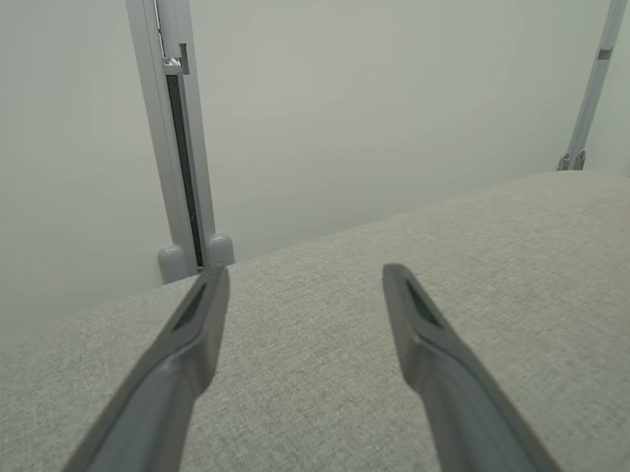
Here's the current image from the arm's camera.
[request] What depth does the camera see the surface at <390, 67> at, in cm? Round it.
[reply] 65 centimetres
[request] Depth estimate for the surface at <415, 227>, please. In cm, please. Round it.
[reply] 34 centimetres
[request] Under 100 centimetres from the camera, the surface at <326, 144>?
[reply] yes
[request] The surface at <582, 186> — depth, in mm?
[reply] 434 millimetres
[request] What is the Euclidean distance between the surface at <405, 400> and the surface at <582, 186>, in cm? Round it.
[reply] 40 centimetres
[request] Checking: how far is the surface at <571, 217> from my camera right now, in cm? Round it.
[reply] 35 centimetres
